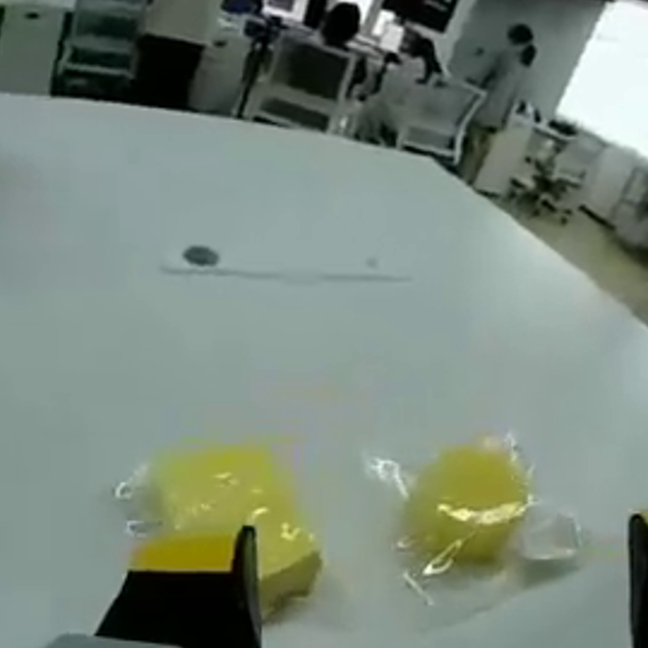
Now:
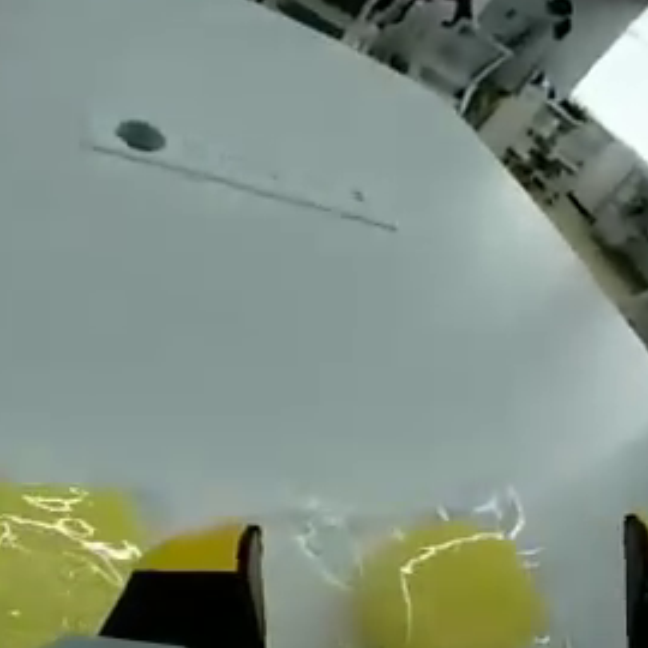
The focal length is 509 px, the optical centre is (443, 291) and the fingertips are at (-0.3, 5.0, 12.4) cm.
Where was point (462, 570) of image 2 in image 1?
[479, 478]
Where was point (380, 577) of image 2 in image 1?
[426, 488]
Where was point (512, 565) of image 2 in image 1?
[517, 474]
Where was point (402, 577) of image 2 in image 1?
[440, 488]
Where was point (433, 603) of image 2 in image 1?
[464, 504]
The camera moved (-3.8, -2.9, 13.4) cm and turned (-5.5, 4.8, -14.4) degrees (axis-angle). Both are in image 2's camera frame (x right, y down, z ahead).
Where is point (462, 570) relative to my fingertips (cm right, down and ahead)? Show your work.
Same point in image 1: (479, 478)
Lens distortion: too large to triangulate
Estimated depth ≈ 19.7 cm
Right of the camera ≈ 0.8 cm
Down from the camera ≈ 12.1 cm
From the fingertips = (right, down, depth) - fingertips = (0.8, 12.1, 19.7) - (-0.3, 5.0, 12.4) = (1.1, 7.1, 7.3) cm
Is that point where the fingertips would close? no
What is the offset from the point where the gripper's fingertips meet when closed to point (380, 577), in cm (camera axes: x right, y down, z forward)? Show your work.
Same point in image 1: (426, 488)
Lens distortion: too large to triangulate
Estimated depth ≈ 18.1 cm
Right of the camera ≈ -2.6 cm
Down from the camera ≈ 11.5 cm
From the fingertips = (right, down, depth) - fingertips = (-2.6, 11.5, 18.1) - (-0.3, 5.0, 12.4) = (-2.3, 6.5, 5.7) cm
Is that point where the fingertips would close? no
